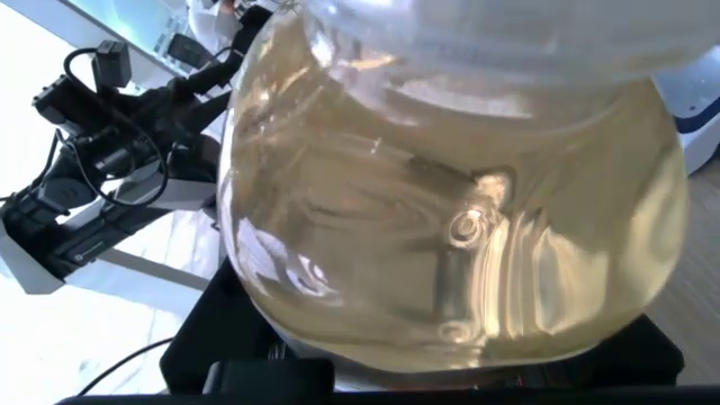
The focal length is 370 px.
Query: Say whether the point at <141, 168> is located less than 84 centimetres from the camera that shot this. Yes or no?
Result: yes
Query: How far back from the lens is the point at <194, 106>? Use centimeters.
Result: 49.2 centimetres
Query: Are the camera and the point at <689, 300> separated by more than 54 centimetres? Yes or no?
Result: no
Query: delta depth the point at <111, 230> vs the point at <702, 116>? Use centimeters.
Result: 17.1 centimetres
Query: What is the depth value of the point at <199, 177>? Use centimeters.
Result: 49.1 centimetres
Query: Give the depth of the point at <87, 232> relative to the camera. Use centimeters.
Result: 48.6 centimetres
